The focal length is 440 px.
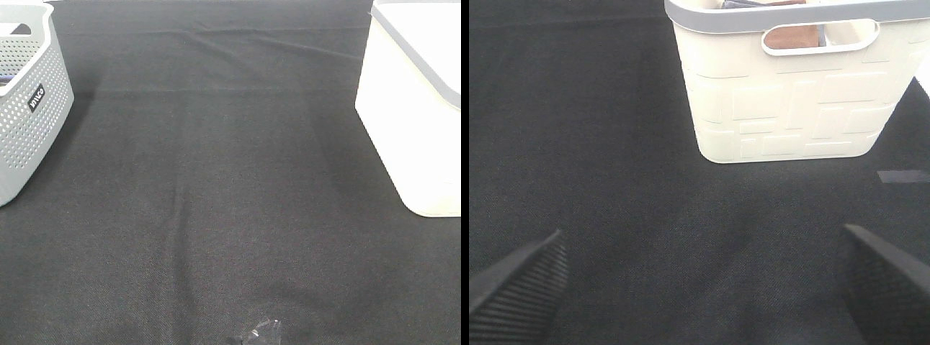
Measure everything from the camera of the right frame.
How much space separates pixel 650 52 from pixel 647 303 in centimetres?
36.9

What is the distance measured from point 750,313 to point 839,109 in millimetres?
206

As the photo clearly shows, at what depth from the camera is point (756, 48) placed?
34.6 centimetres

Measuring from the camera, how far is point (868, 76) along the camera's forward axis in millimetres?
382

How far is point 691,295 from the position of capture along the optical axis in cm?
39.0

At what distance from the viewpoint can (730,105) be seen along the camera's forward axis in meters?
0.402

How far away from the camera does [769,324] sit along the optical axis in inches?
14.72

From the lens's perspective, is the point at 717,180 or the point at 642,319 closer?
the point at 642,319

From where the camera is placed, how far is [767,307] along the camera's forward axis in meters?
0.384

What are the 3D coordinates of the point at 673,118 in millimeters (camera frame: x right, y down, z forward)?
(-33, -65, 532)

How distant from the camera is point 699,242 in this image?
424 mm

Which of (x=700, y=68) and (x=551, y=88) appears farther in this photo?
(x=551, y=88)

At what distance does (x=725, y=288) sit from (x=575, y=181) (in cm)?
19.8

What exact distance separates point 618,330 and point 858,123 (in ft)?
0.976

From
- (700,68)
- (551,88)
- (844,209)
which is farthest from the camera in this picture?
(551,88)

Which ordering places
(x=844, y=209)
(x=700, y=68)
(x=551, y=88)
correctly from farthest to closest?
(x=551, y=88), (x=844, y=209), (x=700, y=68)

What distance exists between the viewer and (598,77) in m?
0.583

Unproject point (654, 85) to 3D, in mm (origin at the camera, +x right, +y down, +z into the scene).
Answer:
(-61, -114, 572)

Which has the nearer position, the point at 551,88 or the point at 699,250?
the point at 699,250

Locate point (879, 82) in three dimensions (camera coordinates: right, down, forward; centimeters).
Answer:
(15.7, -8.0, 39.0)

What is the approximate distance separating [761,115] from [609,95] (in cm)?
22.8

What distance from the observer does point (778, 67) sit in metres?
0.365

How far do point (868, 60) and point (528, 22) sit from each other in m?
0.515
